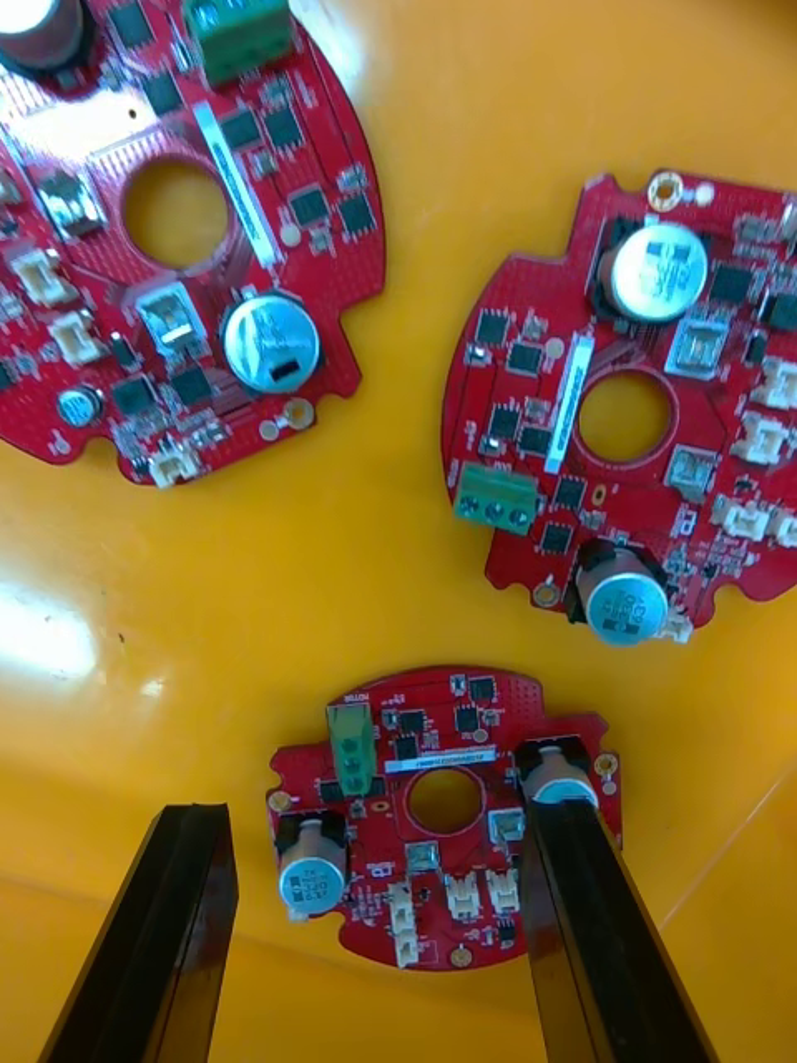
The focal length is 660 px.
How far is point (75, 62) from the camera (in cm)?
10.7
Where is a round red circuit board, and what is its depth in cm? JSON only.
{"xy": [723, 485], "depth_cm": 13.4}
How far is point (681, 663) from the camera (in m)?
0.163
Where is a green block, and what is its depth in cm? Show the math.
Location: (502, 500)
Edge pixels: (458, 488), (535, 509)
Span in the image = √((535 - 458)² + (509 - 488)²) = 80 px
Real span ≈ 1.5 cm
Distance = focal length · real span / span in the image = 660 · 1.5 / 80 = 12.4 cm
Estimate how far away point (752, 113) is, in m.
0.120
